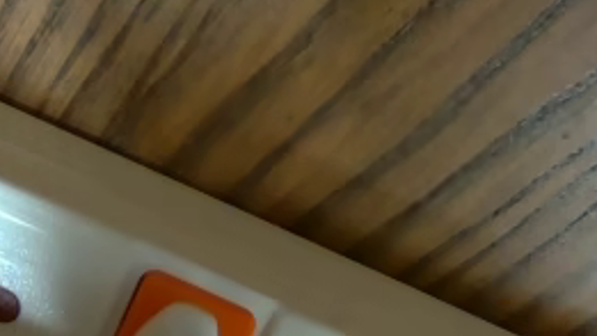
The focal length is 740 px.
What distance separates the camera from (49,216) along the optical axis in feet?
0.282

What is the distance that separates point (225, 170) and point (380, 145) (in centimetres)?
2.2

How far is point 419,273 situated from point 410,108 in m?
0.026

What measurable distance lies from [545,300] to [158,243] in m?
0.058

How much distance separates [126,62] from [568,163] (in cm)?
6.0

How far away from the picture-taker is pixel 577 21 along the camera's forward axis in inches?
3.71

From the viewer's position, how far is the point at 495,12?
9.4cm

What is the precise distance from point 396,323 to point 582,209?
0.097 feet

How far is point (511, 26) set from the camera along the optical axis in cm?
9.5

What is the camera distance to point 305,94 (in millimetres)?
100

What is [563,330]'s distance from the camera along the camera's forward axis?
11.5cm

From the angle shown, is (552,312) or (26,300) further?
(552,312)

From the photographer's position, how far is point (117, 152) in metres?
0.105

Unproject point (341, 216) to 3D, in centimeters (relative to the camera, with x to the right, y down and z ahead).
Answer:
(0.6, 0.7, 10.8)

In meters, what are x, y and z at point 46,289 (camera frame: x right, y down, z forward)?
(-0.031, 0.015, 0.088)

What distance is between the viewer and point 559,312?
114 mm

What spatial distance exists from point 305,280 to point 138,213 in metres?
0.024

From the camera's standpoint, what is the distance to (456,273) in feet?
0.367

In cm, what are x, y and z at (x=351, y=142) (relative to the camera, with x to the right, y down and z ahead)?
(0.7, -0.3, 10.3)
